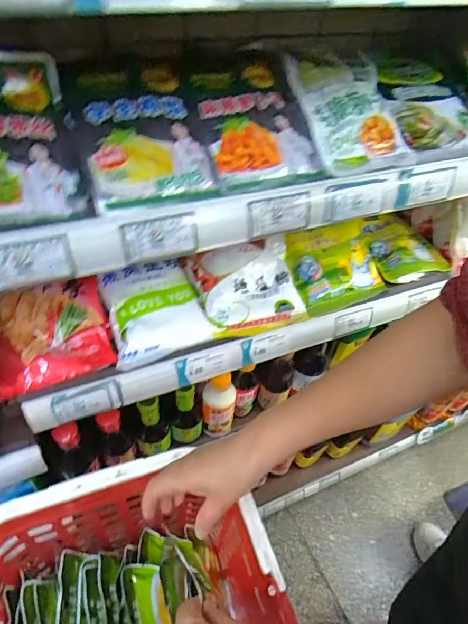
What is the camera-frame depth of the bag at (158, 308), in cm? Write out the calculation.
Opposite edges: (118, 358), (218, 330)
Physical size across the line of sight ≈ 12.8 cm
Size in pixels = √((218 - 118)² + (358 - 330)²) = 104 px
Focal length ≈ 420 px
Distance = focal length × physical size / size in pixels = 420 × 12.8 / 104 = 51.7 cm
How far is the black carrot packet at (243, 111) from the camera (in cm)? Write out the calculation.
Opposite edges: (230, 54), (267, 184)
Physical size across the line of sight ≈ 12.7 cm
Size in pixels = √((267 - 230)² + (184 - 54)²) = 135 px
Distance = focal length × physical size / size in pixels = 420 × 12.7 / 135 = 39.5 cm
